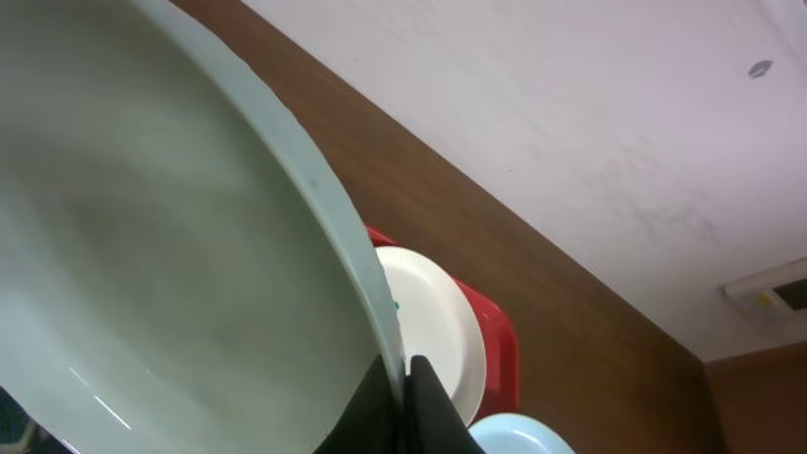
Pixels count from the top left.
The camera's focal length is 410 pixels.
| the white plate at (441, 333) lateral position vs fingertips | 4.2cm to the right |
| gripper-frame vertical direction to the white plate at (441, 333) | down |
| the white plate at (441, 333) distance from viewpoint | 42.8cm |
